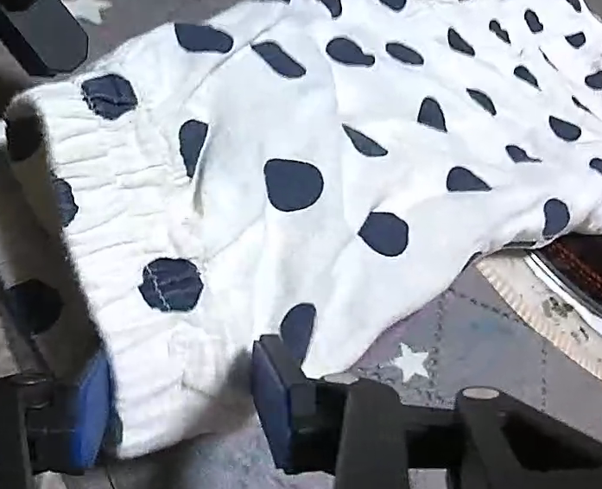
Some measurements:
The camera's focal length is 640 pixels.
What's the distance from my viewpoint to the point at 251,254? 0.192 meters
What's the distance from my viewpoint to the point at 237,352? 0.169 meters
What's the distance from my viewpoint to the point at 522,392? 0.257 meters
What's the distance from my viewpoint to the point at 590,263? 0.330 meters
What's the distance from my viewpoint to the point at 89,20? 0.276 meters
